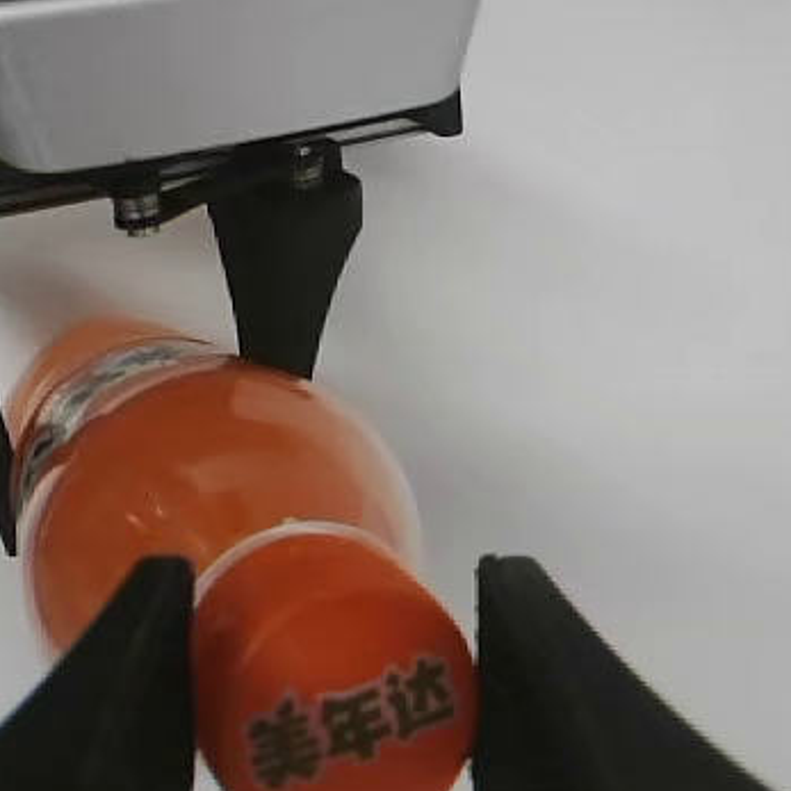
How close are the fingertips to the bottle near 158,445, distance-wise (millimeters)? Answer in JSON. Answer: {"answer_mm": 47}
